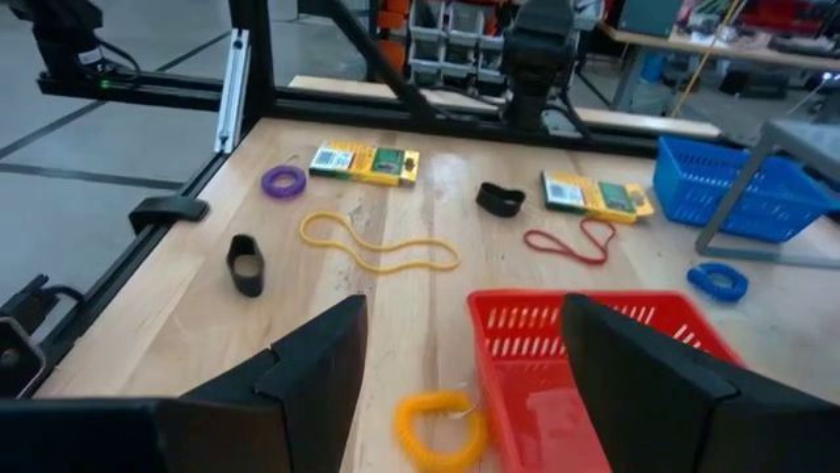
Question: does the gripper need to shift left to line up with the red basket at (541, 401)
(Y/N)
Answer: N.

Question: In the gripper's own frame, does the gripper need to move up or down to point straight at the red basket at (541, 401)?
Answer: Down.

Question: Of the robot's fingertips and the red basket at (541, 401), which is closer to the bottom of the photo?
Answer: The red basket at (541, 401).

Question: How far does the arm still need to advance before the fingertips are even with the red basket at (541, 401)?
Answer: Roughly 0.122 m.

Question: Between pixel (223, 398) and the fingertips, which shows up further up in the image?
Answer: The fingertips.

